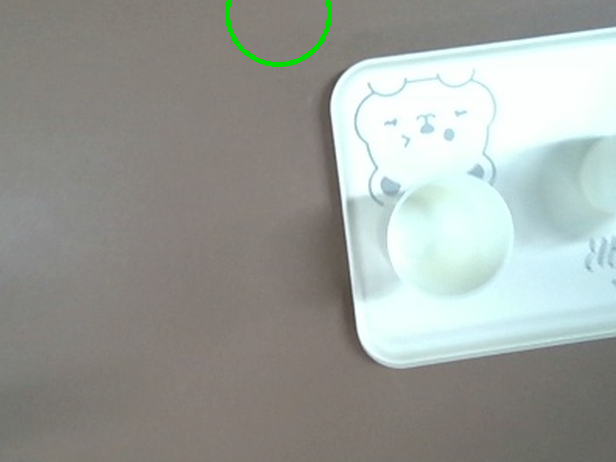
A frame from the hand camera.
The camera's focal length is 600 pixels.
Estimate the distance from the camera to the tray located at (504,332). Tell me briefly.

Estimated at 46.0 cm.

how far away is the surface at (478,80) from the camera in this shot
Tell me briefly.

The surface at (478,80) sits about 44.8 cm away.

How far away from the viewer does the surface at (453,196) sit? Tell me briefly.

The depth is 45.0 cm.

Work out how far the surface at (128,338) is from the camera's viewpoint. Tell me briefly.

About 43.4 cm.

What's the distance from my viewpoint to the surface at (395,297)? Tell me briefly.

Approximately 44.9 cm.

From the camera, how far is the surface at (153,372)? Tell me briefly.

Its depth is about 43.7 cm.

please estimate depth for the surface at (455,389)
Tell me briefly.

Its depth is about 46.2 cm.

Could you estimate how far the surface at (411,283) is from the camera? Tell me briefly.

Roughly 44.4 cm from the viewpoint.

